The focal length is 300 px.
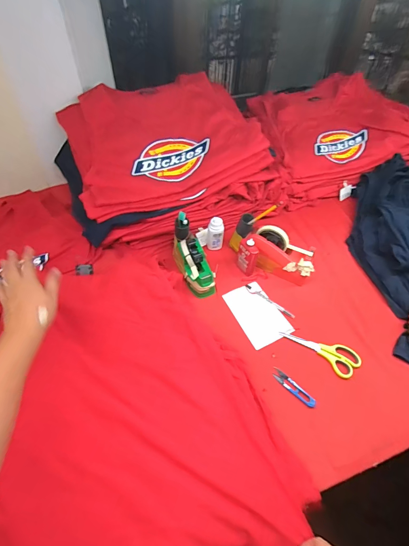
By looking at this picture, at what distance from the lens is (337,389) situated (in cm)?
64.5

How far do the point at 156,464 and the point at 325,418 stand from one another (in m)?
0.346

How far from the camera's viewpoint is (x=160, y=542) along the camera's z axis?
0.467 metres

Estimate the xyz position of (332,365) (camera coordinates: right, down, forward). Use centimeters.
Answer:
(29.1, 21.0, 68.0)

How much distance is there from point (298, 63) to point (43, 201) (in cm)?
141.5

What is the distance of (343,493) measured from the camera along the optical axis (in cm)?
128.4

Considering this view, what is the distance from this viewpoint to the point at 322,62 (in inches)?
60.41

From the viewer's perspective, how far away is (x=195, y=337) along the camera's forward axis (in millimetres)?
656

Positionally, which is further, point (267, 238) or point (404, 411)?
point (267, 238)

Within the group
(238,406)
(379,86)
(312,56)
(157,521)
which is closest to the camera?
(157,521)

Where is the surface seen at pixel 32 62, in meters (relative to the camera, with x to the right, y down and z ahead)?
(-0.462, -0.565, 0.804)

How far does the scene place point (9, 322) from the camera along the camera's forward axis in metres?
0.462

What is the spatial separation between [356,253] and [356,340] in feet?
0.915

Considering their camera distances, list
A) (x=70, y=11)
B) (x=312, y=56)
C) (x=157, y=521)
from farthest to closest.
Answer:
(x=312, y=56) → (x=70, y=11) → (x=157, y=521)

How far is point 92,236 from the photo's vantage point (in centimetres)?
81.8

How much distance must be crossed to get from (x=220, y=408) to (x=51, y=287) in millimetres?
384

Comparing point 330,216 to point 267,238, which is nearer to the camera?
point 267,238

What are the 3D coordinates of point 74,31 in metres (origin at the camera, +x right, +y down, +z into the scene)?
(-0.347, -0.646, 0.801)

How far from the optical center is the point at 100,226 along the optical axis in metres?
0.791

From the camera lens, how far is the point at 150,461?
0.518 m

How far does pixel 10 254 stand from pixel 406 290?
92.2 cm

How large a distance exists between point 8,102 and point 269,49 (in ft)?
3.981

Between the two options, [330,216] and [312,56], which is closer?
[330,216]
